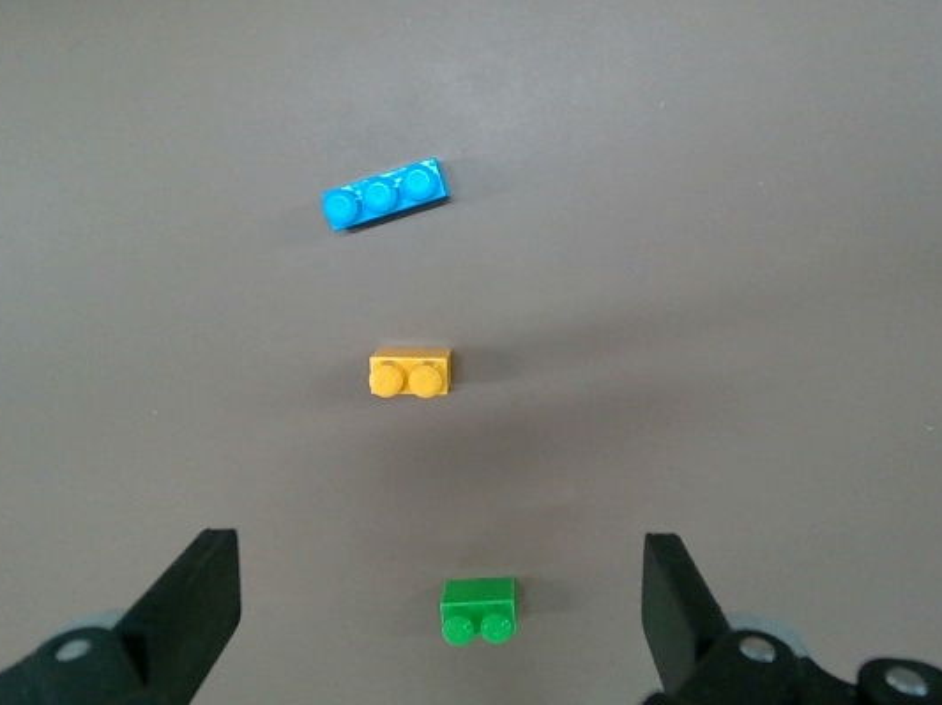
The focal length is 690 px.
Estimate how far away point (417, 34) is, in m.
0.552
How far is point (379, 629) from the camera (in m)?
0.623
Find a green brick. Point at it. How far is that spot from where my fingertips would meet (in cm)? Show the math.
Where the fingertips would meet: at (445, 547), depth ≈ 16.4 cm
Green brick: at (479, 612), depth ≈ 57.5 cm
Ahead = object depth − fingertip depth = 57.5 − 16.4 = 41.1 cm
Right of the fingertips ≈ 0.3 cm
Down from the fingertips ≈ 21.0 cm
Total distance = √(ahead² + right² + down²) = √(41.1² + 0.3² + 21.0²) = 46.2 cm
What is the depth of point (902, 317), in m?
0.574
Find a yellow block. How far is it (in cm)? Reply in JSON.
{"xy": [409, 373], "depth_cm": 55.0}
